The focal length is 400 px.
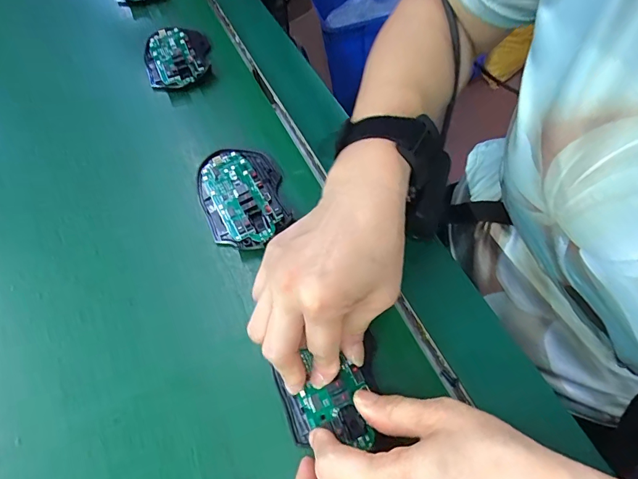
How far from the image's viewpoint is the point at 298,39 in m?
1.159

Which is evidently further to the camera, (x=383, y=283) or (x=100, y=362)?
(x=100, y=362)

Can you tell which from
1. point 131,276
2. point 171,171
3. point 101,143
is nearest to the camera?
point 131,276

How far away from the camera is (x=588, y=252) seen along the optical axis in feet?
0.740

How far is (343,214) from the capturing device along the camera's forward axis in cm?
23.7

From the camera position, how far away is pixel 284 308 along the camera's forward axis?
0.756 feet

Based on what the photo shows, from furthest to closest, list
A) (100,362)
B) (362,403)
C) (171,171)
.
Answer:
(171,171) → (100,362) → (362,403)

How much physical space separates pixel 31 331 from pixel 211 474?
183mm

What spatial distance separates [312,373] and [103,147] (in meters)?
0.922

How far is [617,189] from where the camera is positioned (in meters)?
0.202

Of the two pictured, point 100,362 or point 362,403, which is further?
point 100,362

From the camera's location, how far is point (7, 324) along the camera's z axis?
0.318m

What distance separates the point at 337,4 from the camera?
144.3cm

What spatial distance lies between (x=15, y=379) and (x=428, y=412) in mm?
293

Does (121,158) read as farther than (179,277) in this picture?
Yes

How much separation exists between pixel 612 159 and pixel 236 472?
0.923ft

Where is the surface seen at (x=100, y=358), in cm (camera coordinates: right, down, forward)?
(-16.3, 8.9, 30.0)

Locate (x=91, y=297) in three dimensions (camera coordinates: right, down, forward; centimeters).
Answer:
(-18.5, 4.7, 32.7)

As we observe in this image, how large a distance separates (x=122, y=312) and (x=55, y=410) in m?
0.077

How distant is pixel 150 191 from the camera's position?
3.684ft

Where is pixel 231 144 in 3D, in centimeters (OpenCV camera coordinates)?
(-24.2, -26.1, 110.7)

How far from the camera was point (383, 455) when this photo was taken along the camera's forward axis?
0.669ft
